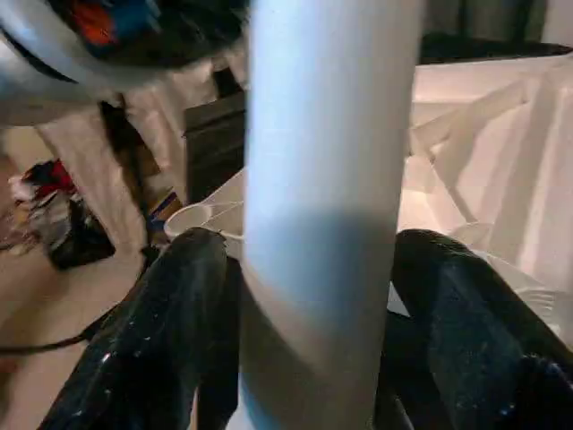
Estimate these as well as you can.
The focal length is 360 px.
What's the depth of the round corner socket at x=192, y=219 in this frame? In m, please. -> 0.389 metres
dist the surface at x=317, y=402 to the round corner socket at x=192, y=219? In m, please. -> 0.327 metres
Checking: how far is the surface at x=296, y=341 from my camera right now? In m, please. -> 0.080 metres
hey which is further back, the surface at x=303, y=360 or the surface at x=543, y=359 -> The surface at x=303, y=360
